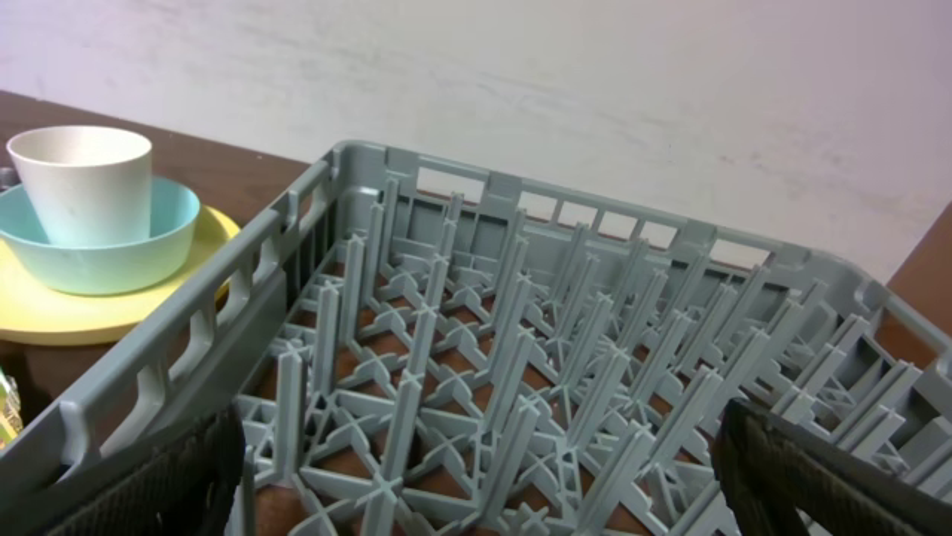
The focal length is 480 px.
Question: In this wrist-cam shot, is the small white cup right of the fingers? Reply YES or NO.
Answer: NO

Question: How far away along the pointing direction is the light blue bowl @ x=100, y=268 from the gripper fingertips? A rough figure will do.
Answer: I'd say 20 cm.

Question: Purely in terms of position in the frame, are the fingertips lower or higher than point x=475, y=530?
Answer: In the frame, the fingertips appear higher than point x=475, y=530.

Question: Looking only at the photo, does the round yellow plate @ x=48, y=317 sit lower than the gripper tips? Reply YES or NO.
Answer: NO.

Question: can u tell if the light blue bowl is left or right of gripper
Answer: Left.

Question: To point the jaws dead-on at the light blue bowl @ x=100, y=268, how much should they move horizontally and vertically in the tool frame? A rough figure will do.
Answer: The gripper should go 24 cm left and 6 cm down.

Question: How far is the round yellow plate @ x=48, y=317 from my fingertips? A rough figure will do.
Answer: I estimate 33 cm.

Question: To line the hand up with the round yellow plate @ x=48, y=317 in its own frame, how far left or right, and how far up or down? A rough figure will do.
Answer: You'd move 27 cm left and 8 cm down.

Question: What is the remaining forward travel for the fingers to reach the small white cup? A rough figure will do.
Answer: Approx. 22 cm.

